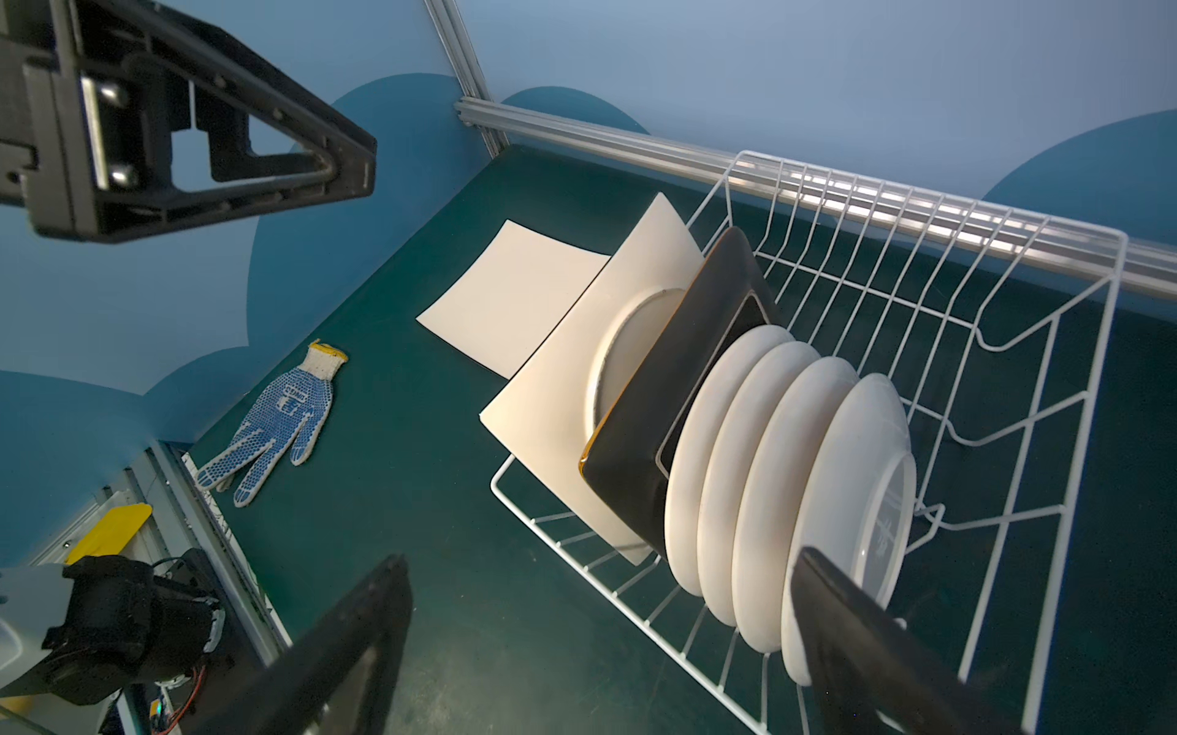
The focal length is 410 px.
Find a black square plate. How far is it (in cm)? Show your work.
Location: (669, 394)
Edges: (618, 517), (750, 246)
Apparent size = √((750 - 618)² + (517 - 246)²) = 301 px
True size ≈ 19.7 cm
Depth = focal length · true size / apparent size = 410 · 19.7 / 301 = 26.8 cm
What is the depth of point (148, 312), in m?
0.551
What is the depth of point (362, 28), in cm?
61.9
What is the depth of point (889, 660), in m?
0.064
